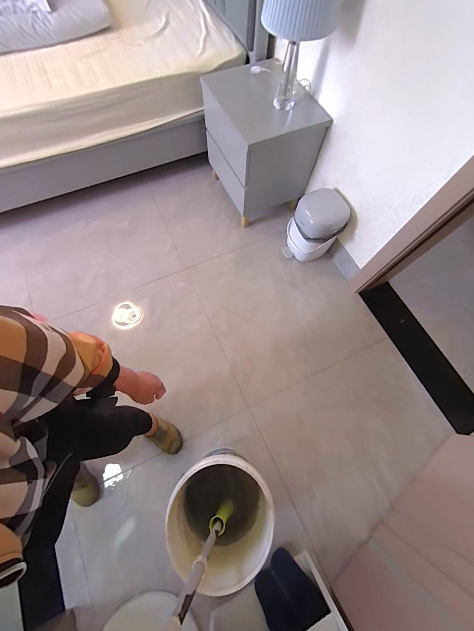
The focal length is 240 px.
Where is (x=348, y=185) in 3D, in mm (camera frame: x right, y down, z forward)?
(512, -598, 1093)

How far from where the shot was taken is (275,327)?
1229 mm

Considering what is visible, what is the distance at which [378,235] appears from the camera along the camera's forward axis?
1.020 metres

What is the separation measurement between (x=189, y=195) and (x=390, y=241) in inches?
46.07

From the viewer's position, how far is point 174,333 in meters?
1.218

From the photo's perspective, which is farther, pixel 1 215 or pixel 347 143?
pixel 1 215

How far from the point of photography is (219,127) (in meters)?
1.334

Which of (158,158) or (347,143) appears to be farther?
(158,158)

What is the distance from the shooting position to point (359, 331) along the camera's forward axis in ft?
3.998

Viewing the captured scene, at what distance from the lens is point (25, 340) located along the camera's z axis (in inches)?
7.84

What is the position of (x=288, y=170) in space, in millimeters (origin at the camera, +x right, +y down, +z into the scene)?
(269, -754, 1232)

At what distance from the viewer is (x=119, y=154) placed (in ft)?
4.244

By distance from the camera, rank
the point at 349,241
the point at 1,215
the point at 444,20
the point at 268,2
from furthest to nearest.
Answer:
the point at 1,215 → the point at 349,241 → the point at 268,2 → the point at 444,20

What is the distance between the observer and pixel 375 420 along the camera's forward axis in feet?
3.358

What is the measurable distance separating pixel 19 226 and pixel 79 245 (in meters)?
0.366

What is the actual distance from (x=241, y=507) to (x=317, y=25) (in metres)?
1.676

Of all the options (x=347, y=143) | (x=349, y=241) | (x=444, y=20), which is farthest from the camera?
(x=349, y=241)

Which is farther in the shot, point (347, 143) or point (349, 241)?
point (349, 241)

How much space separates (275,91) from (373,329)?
3.973 ft

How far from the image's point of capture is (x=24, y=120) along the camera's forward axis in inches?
40.72

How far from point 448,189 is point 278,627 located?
1.482 m

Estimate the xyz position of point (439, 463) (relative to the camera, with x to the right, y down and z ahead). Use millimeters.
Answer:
(815, 600, 959)

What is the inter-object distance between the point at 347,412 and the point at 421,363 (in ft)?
1.713
